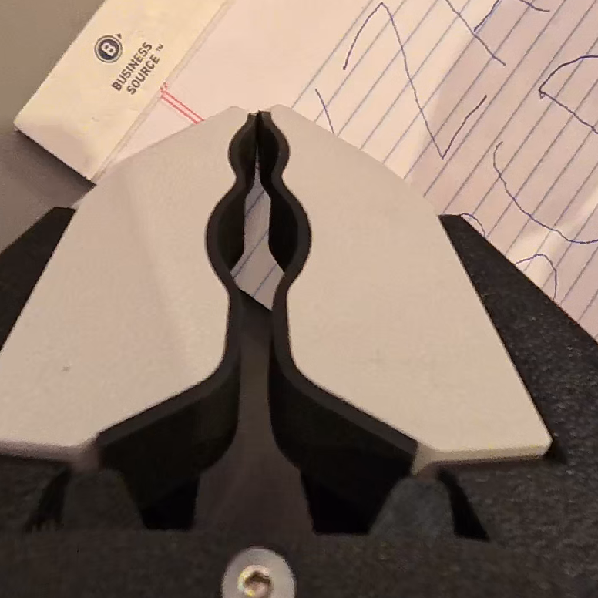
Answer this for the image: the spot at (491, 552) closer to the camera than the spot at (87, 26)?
yes

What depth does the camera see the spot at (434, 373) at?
7.7 cm

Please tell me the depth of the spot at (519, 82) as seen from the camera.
15.1 cm

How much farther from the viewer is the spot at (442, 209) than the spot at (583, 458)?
8.4 cm

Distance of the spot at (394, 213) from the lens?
9.7 cm

